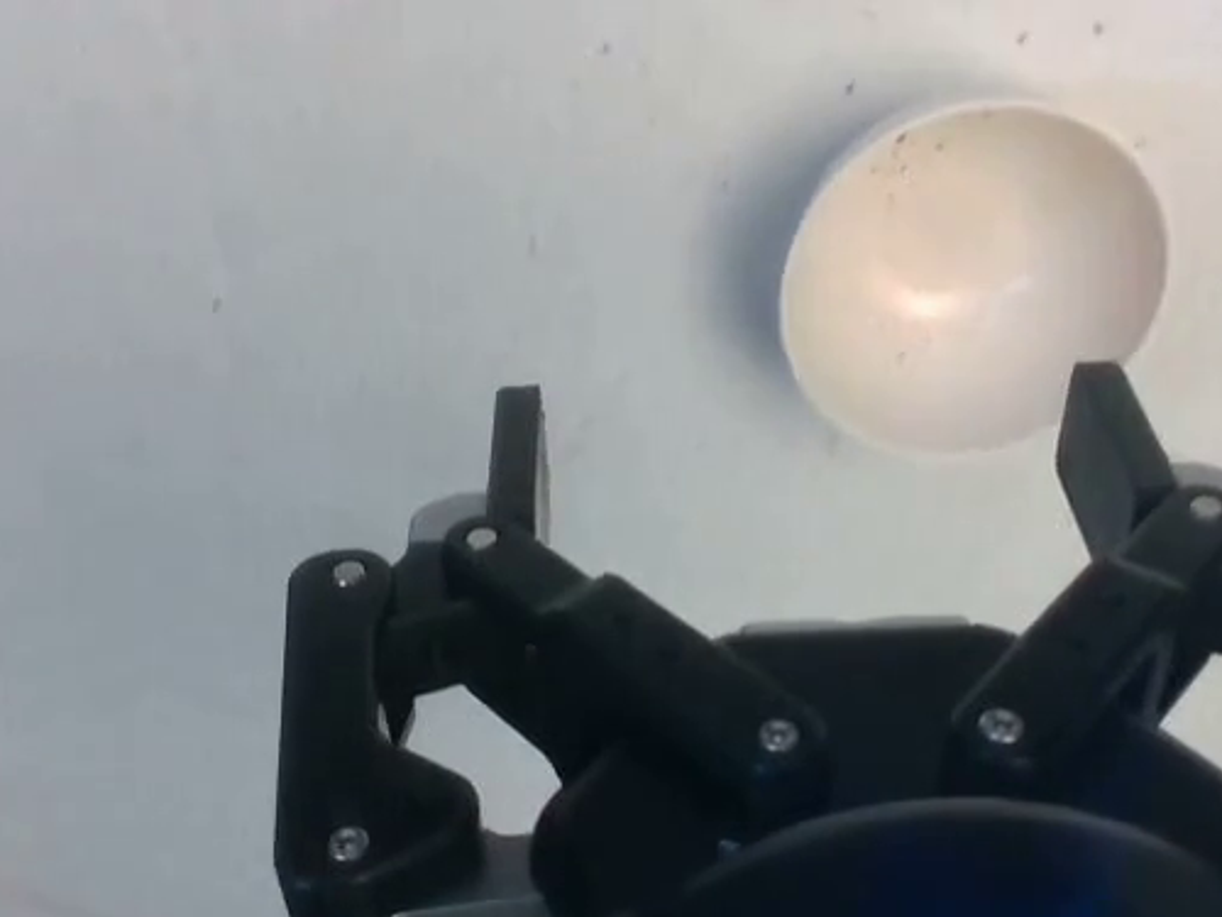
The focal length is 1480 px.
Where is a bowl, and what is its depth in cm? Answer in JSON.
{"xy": [973, 270], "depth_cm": 50.2}
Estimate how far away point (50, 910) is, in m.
0.738
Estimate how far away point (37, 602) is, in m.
0.617
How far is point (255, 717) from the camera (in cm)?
65.3
